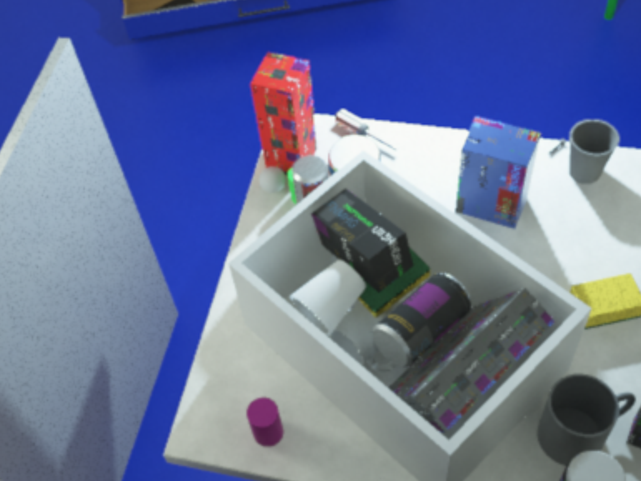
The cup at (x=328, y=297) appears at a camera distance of 116.7 centimetres.
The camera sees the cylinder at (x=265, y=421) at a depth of 116.5 centimetres.
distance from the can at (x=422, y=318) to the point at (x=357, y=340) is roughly 12.3 centimetres
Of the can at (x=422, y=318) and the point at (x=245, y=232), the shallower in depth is the can at (x=422, y=318).
